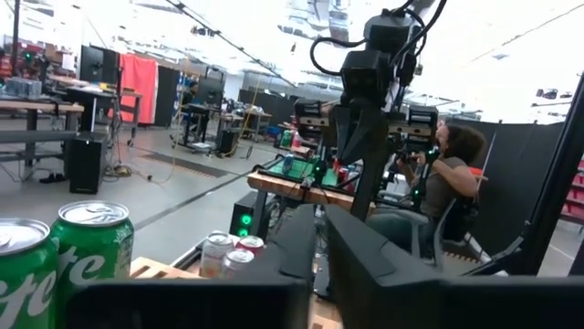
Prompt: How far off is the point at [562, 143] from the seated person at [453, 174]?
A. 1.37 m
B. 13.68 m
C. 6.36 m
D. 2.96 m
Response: A

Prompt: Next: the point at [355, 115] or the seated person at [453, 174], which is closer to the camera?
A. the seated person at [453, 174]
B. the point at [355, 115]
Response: B

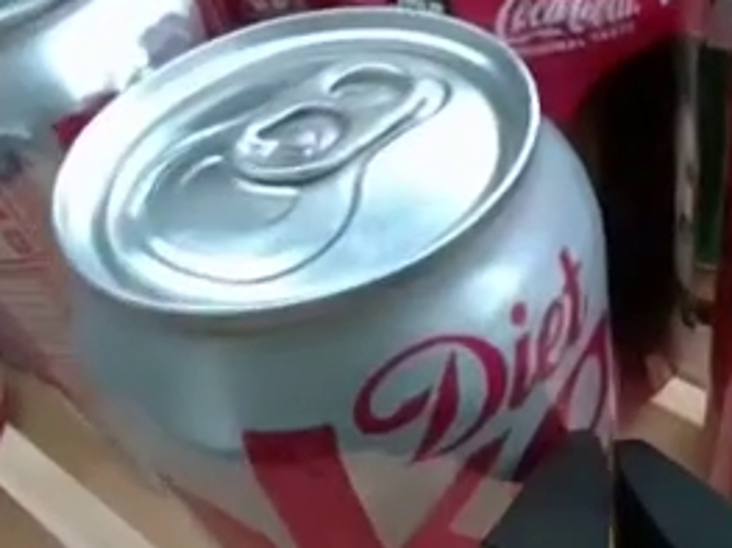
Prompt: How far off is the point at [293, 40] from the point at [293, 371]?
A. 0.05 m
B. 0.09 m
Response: A

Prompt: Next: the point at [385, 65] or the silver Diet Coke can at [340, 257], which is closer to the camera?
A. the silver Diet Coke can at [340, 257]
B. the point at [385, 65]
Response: A

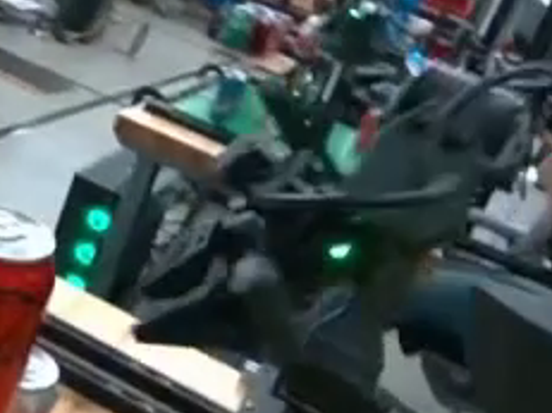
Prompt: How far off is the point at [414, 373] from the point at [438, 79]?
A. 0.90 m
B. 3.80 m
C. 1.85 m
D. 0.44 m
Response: C

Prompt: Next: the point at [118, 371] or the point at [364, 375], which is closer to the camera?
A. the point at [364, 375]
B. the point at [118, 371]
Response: A

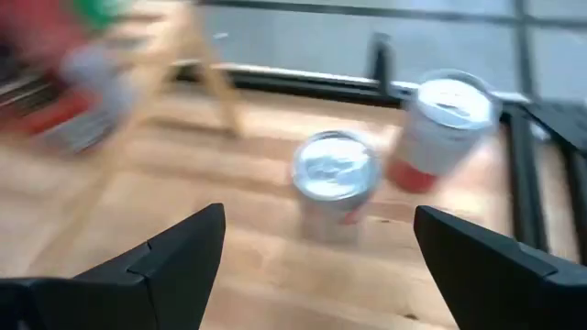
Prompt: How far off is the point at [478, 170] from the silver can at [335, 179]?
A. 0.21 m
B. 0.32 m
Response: A

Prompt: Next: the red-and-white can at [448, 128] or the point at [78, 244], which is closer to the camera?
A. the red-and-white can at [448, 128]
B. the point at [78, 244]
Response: A

